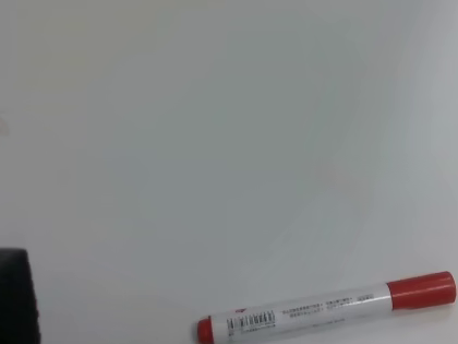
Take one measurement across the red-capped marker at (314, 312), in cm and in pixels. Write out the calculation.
Actual size: about 14.4 cm
Edge pixels: (195, 334), (455, 286)
Apparent size = sqrt((455 - 195)^2 + (334 - 286)^2) = 264 px
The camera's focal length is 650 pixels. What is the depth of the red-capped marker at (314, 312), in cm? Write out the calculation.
Distance = focal length * actual size / apparent size = 650 * 14.4 / 264 = 35.5 cm
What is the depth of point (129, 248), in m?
0.388
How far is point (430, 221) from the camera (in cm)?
40.2
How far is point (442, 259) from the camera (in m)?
0.388
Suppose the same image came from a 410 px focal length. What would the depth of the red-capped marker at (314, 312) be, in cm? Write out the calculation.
Distance = focal length * actual size / apparent size = 410 * 14.4 / 264 = 22.4 cm
